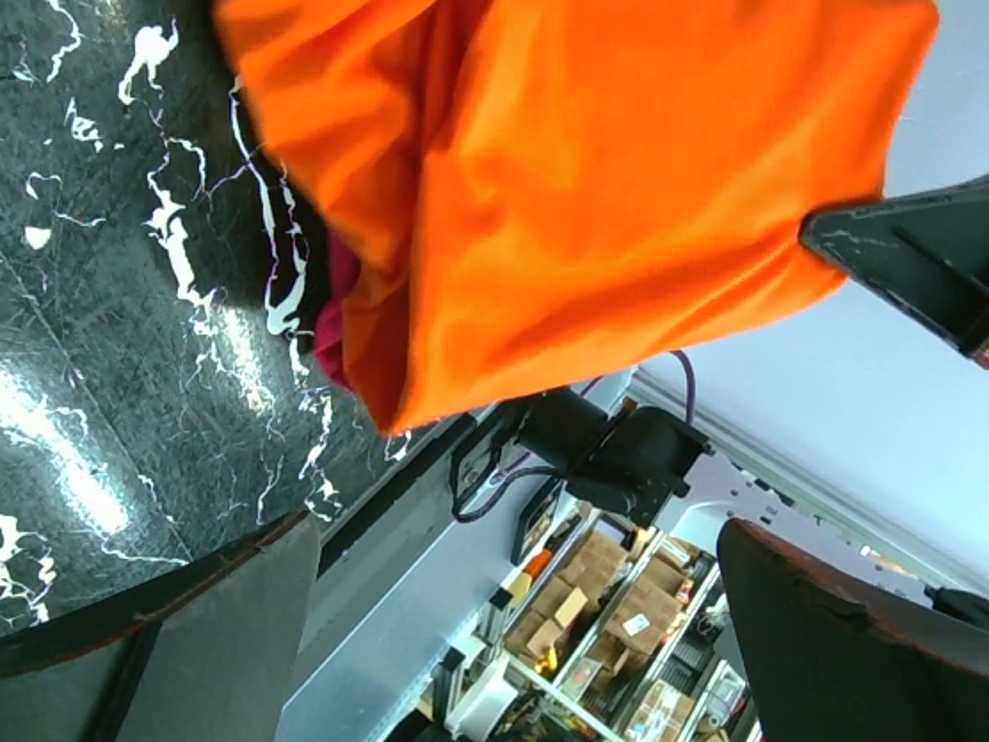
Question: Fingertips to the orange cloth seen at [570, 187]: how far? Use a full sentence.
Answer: The straight-line distance between the gripper tips and the orange cloth is 5.5 inches.

